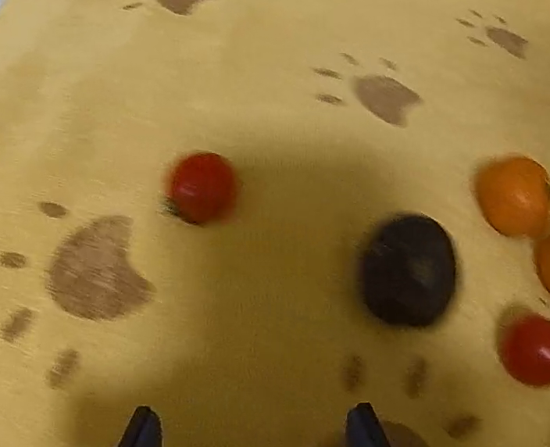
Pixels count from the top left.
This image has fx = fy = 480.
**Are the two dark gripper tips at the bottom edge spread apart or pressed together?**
Spread apart

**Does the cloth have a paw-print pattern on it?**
Yes, it does

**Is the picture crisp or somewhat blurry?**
Somewhat blurry

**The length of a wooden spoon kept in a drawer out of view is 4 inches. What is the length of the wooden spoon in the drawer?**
The wooden spoon is 4 inches long.

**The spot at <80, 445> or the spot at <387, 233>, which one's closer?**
The spot at <80, 445>

